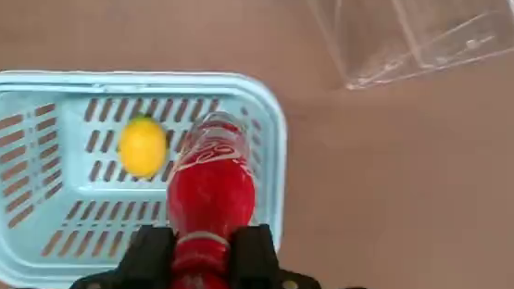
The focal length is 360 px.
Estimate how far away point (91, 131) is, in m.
0.526
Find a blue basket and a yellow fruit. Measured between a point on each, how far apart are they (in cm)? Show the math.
Blue basket: pixel (55, 208), depth ~ 48.5 cm
Yellow fruit: pixel (144, 144), depth ~ 47.9 cm
Gap across the image ~ 15.2 cm
Depth gap = 48.5 - 47.9 = 0.6 cm
Straight-line distance = sqrt(gap across the image**2 + depth gap**2) = sqrt(15.2**2 + 0.6**2) = 15.2 cm
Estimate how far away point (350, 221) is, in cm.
58.2
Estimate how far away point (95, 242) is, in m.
0.440
